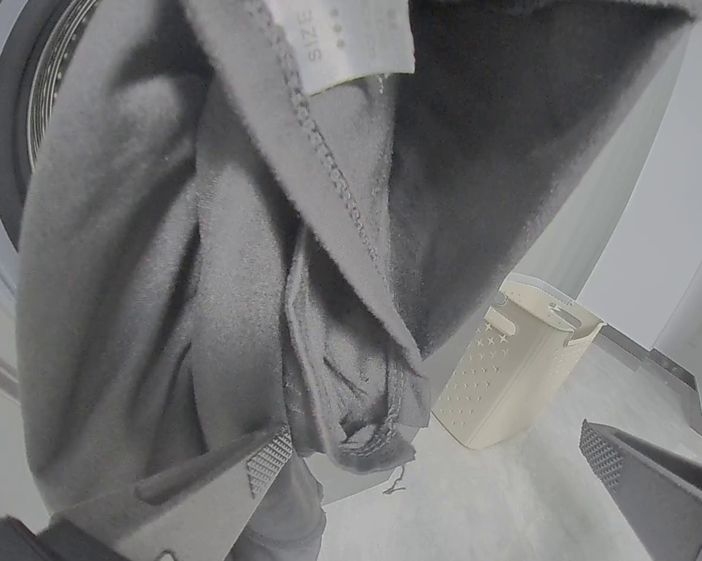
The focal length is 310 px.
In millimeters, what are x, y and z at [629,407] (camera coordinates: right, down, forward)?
(1153, 576, 929)

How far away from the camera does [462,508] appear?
471mm

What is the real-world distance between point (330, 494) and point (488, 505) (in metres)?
0.319

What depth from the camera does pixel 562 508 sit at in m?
0.482

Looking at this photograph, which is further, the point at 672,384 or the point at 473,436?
the point at 672,384

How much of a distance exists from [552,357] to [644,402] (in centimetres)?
118.4

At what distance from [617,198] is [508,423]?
74.65 inches

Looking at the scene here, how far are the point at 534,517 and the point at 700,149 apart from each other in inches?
99.69

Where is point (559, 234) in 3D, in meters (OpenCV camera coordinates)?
(1.106, -0.249, 1.411)

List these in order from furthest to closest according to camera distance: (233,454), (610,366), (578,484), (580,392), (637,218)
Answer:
(637,218) → (610,366) → (580,392) → (578,484) → (233,454)

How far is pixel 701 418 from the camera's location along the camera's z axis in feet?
2.758

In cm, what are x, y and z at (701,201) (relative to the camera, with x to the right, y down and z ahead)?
(229.3, -54.1, 118.6)

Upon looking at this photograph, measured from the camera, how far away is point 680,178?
129.1cm

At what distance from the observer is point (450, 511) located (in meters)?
0.466

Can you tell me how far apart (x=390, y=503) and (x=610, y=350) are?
6.248 feet

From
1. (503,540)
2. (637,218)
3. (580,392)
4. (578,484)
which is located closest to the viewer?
(503,540)

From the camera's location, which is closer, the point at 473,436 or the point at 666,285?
the point at 473,436

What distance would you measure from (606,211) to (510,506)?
1932mm

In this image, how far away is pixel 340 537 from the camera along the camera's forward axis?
0.393 m

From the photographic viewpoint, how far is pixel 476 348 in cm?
59.0

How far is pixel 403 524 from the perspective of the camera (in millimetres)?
431

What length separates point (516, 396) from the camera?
533 millimetres

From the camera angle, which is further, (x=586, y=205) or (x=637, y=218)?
(x=637, y=218)
